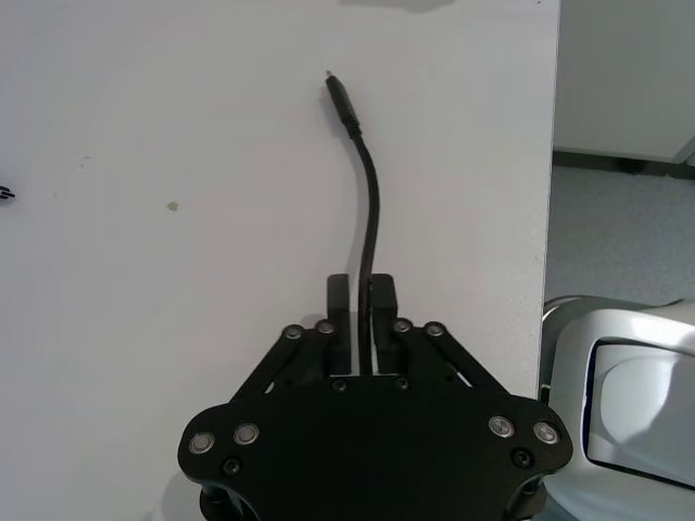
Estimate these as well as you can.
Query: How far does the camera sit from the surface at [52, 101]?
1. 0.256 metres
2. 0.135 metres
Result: 1. 0.256 metres
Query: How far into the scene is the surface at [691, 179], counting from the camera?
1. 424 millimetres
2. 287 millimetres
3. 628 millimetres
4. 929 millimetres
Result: 4. 929 millimetres
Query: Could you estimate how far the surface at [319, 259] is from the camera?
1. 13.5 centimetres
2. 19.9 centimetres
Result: 2. 19.9 centimetres
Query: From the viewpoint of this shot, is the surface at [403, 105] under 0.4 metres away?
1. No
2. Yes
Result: 2. Yes
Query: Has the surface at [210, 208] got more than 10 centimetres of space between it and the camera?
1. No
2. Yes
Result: 2. Yes
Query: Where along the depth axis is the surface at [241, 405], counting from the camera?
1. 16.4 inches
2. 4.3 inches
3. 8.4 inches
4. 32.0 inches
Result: 2. 4.3 inches
